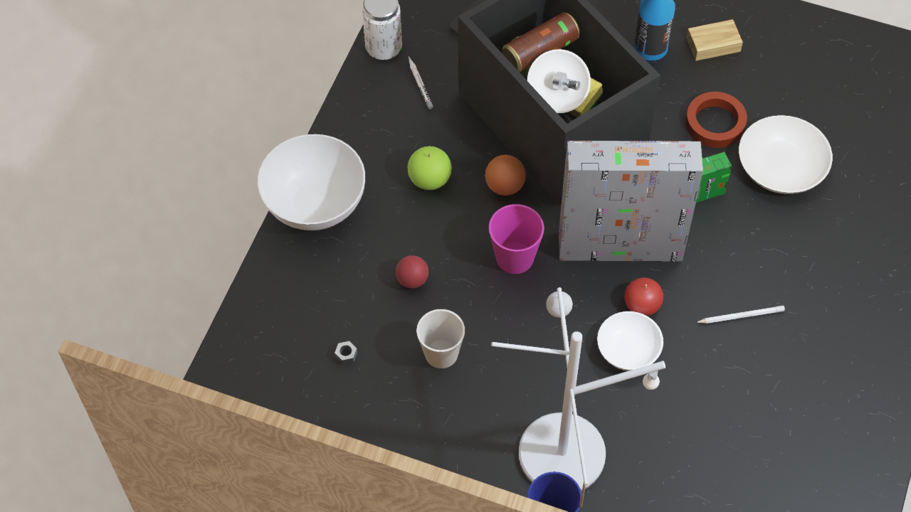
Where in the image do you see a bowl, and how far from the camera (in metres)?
(312, 181), 2.861 metres

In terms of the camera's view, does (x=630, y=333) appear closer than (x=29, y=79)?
Yes

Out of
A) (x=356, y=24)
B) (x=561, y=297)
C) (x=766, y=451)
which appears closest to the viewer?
(x=561, y=297)

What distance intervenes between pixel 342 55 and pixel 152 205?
600 mm

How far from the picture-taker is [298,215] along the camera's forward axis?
9.268 feet

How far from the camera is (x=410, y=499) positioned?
2.162m

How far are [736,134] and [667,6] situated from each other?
0.259 m

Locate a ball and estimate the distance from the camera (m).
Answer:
[505,175], 2.794 m

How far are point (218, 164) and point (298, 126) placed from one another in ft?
0.692

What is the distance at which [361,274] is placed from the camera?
277.0 cm

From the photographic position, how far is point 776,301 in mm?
2739

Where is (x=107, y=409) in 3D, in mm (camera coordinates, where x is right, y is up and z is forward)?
(-491, -217, 2295)

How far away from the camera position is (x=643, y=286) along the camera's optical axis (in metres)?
2.687

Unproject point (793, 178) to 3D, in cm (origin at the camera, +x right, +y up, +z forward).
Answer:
(59.6, 13.6, 286.0)

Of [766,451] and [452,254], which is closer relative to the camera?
[766,451]

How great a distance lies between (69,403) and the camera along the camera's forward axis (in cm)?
345.7

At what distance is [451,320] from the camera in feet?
8.699

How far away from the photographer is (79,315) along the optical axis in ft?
11.698

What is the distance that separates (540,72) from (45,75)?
1594mm
